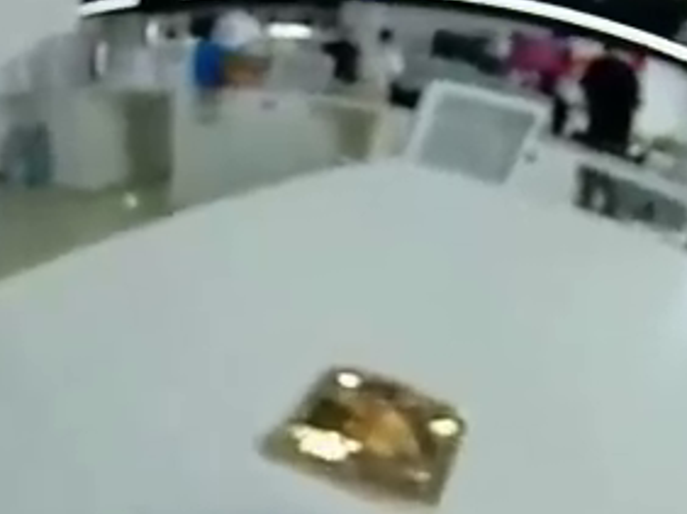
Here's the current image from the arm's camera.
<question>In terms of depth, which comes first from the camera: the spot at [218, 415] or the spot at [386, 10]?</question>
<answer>The spot at [218, 415].</answer>
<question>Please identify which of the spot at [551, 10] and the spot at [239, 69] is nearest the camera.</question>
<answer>The spot at [239, 69].</answer>
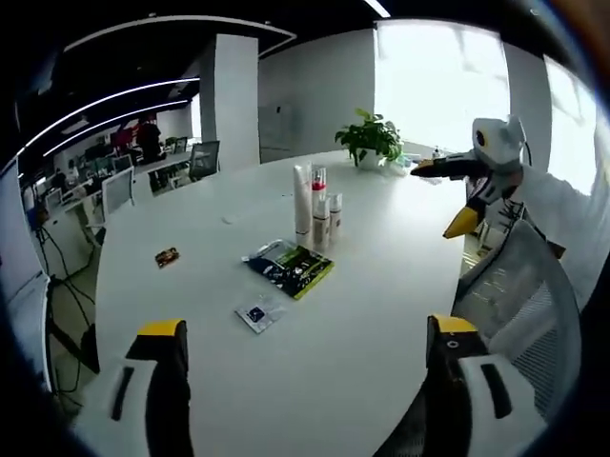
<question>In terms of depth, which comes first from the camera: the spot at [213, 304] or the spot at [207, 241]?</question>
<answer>The spot at [213, 304].</answer>
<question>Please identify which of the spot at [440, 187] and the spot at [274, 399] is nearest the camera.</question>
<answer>The spot at [274, 399].</answer>
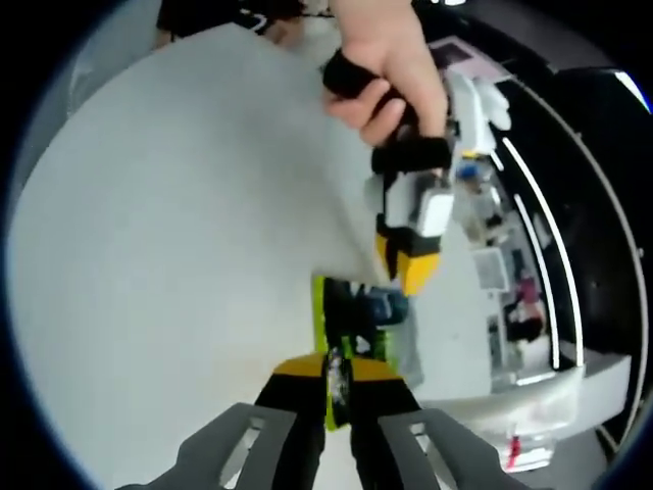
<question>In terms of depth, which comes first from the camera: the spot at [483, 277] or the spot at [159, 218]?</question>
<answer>The spot at [159, 218].</answer>
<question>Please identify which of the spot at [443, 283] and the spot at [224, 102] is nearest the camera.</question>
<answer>The spot at [224, 102].</answer>
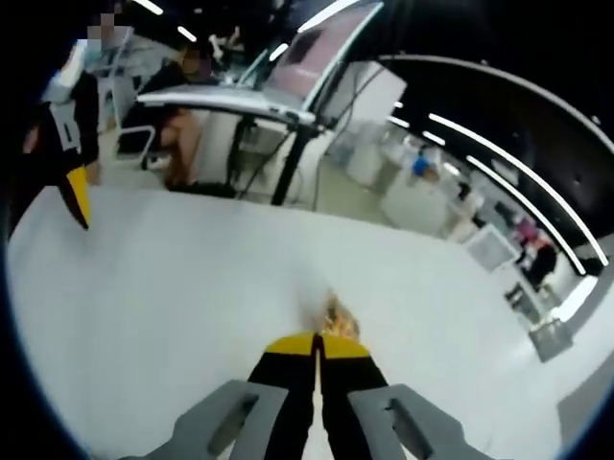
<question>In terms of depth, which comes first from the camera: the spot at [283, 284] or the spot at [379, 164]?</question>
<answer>The spot at [283, 284].</answer>
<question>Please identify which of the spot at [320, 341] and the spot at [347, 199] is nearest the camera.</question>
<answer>The spot at [320, 341].</answer>
